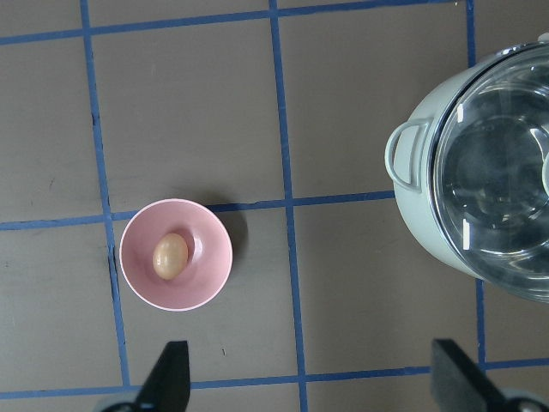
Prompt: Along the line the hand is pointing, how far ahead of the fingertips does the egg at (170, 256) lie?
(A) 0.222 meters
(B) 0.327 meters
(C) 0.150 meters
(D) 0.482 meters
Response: (B)

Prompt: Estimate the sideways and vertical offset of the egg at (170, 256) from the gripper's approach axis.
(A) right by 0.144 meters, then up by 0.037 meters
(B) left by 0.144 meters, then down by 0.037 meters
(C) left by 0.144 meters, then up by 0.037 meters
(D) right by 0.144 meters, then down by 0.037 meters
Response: (B)

